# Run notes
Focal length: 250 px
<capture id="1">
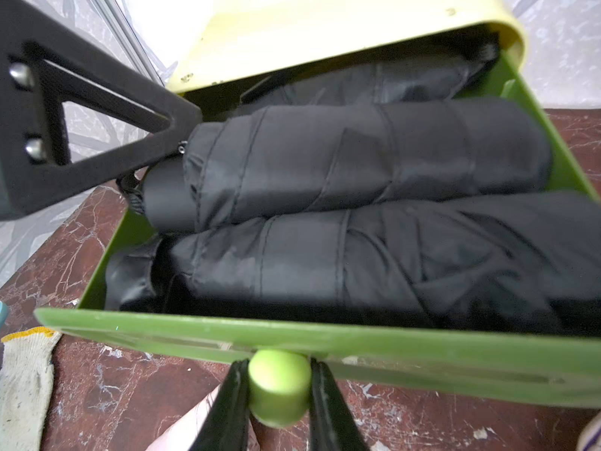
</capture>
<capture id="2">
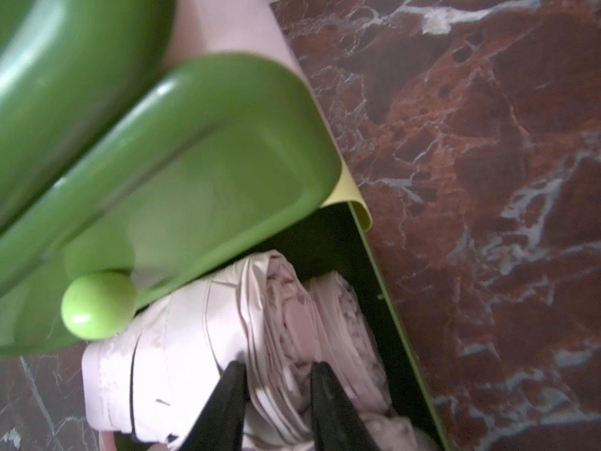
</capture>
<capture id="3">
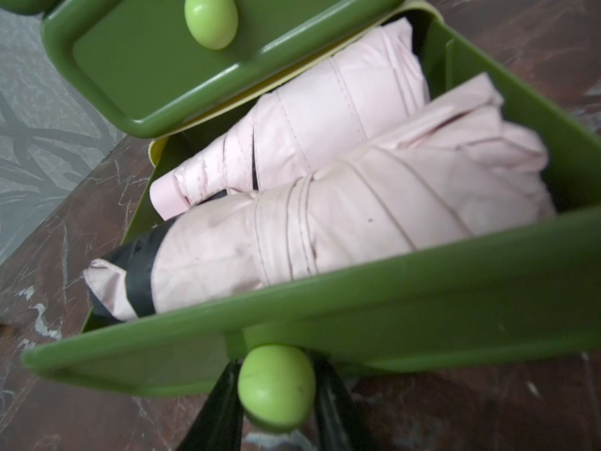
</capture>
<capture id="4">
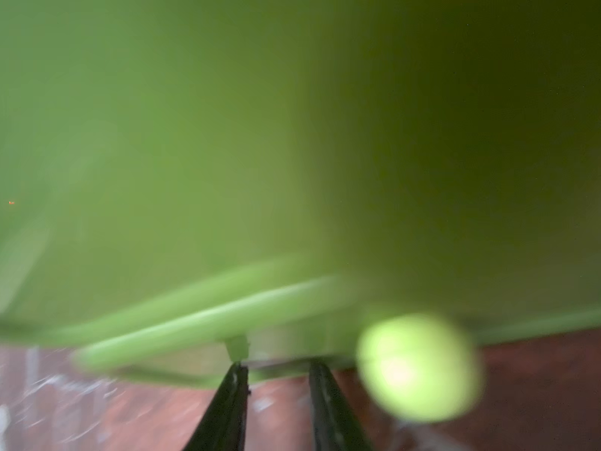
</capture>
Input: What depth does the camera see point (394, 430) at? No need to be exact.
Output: It's roughly 9 cm from the lens.
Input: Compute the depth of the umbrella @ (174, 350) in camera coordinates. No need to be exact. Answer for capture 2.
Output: Maybe 11 cm.
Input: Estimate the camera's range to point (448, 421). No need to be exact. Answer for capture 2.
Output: Looks like 13 cm.
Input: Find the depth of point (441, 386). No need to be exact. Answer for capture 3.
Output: Its depth is about 9 cm.
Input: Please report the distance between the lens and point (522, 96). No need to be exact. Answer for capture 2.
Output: Roughly 16 cm from the viewpoint.
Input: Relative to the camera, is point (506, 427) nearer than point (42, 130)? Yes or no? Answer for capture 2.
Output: No.
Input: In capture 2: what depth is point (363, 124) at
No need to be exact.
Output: Roughly 20 cm from the viewpoint.
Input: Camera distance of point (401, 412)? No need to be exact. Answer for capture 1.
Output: 22 cm or so.
